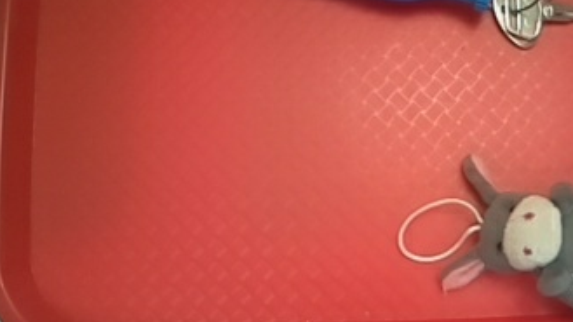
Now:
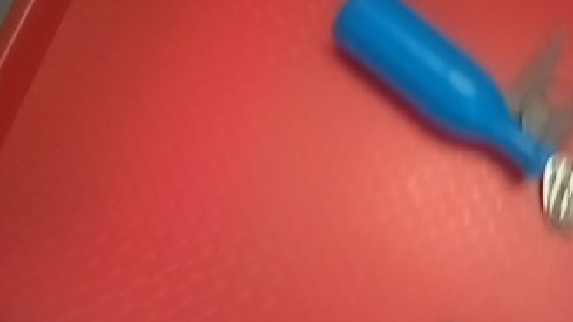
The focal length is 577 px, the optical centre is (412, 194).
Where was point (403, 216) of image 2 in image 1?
[392, 86]
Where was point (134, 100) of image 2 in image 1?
[129, 83]
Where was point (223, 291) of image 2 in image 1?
[271, 206]
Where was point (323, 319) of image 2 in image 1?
[362, 194]
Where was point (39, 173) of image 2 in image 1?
[74, 176]
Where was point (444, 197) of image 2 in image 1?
[420, 57]
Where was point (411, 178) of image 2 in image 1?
[386, 52]
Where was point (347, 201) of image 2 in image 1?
[341, 92]
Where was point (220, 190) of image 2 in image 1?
[233, 126]
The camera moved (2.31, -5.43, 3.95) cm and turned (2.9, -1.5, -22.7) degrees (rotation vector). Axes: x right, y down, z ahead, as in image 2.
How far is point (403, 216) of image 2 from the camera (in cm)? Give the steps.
Same point in image 1: (392, 86)
Lens distortion: small
Corrected for the turn = (392, 86) rotated by (-2.9, 1.5, 22.7) degrees = (444, 119)
Parallax in y = 119 - 216 = -97 px
Pixels from centre = 119 - 194 = -75 px
Depth = (focal length * move down - pixels from centre * move ahead) / parallax = (577 * (-5.43) - (-75) * 3.95) / (-97) = (-3133.11 - (-296.25)) / (-97) = -2836.86 / (-97) = 29.2 cm
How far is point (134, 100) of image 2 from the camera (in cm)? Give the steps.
Same point in image 1: (129, 83)
Lens distortion: too large to triangulate
Depth ~ 28.9 cm
